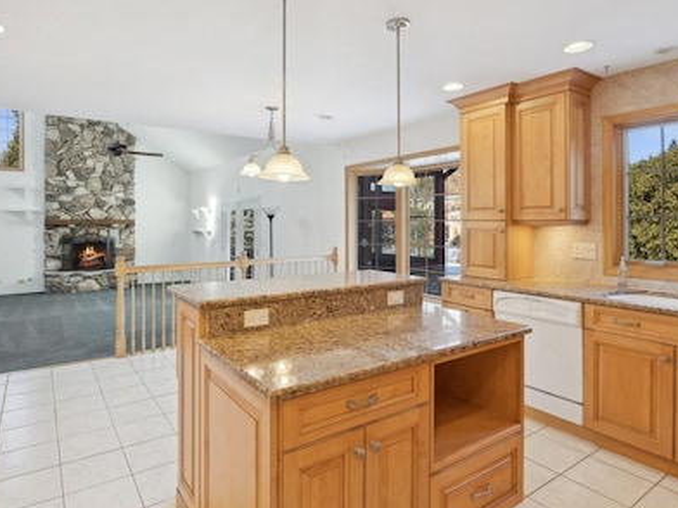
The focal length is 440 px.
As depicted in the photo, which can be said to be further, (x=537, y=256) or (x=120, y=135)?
(x=120, y=135)

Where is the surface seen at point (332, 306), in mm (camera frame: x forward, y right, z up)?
(2264, -39, -261)

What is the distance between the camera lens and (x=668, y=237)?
128 inches

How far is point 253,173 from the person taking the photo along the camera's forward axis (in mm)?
4086

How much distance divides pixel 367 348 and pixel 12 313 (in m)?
7.08

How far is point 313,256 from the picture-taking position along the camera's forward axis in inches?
237

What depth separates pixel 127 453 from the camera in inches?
109

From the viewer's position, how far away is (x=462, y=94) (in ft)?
12.1

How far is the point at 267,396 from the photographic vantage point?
1.37 m

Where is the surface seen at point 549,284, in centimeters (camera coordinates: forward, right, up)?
(348, 159, -22)

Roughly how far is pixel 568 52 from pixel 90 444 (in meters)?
3.98

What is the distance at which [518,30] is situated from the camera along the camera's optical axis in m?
2.47

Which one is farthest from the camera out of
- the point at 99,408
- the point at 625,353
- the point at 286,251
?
the point at 286,251

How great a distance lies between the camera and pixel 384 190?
17.7 feet

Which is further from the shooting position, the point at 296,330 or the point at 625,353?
the point at 625,353

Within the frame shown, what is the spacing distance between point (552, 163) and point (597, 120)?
518 millimetres

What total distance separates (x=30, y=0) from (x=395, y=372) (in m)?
2.40

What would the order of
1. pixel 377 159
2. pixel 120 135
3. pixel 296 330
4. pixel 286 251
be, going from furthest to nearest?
pixel 120 135
pixel 286 251
pixel 377 159
pixel 296 330

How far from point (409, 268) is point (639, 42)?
9.86 ft

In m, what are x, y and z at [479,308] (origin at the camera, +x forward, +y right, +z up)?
(3.47, 1.06, -0.40)

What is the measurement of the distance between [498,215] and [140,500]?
305 centimetres

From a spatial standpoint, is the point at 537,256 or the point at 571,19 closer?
the point at 571,19

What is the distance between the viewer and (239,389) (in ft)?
5.12
